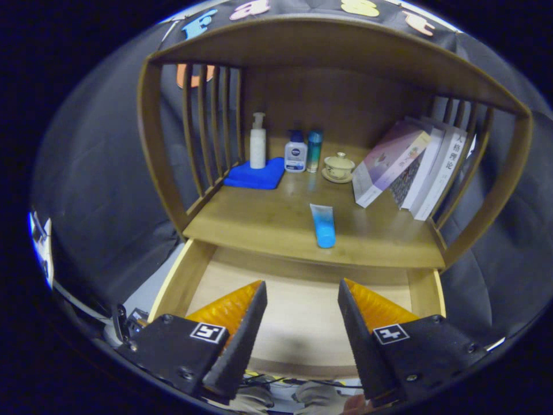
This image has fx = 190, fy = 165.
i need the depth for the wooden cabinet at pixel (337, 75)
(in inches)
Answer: Approx. 13.5 inches
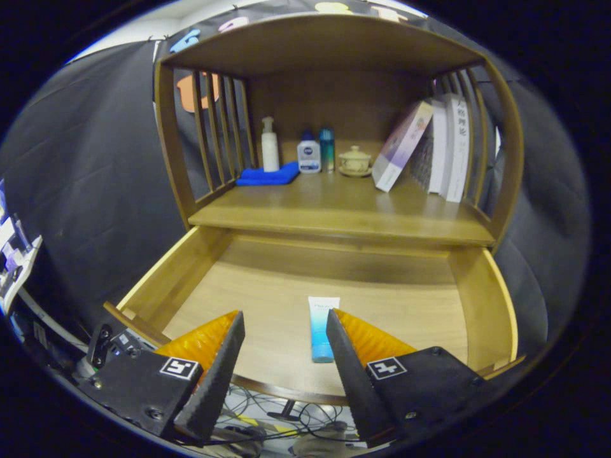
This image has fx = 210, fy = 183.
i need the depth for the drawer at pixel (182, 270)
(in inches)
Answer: Approx. 11.6 inches
